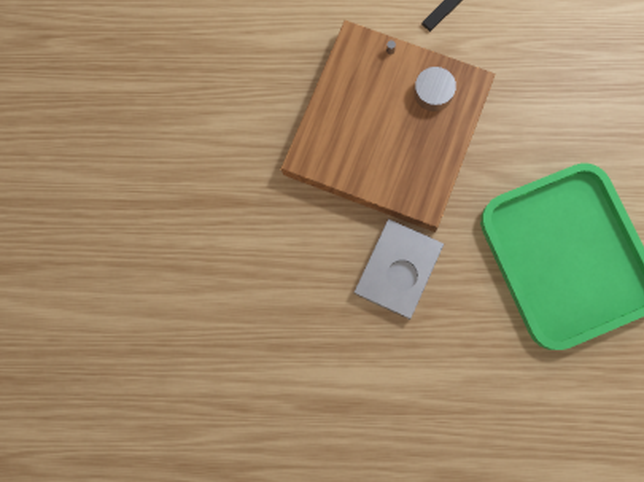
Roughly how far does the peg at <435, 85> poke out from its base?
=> 0.6 inches
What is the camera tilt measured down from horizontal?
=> 79 degrees
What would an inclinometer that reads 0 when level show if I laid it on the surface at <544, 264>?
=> 0 degrees
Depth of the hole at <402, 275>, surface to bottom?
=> 0.2 inches
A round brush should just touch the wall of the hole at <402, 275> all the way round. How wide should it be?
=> 1.0 inches
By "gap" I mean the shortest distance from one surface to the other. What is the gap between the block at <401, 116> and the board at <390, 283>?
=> 0.2 inches
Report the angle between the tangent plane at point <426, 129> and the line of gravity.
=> 90 degrees
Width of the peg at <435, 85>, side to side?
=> 1.4 inches
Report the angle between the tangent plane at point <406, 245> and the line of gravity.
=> 90 degrees
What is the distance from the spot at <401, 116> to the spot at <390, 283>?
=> 5.8 inches
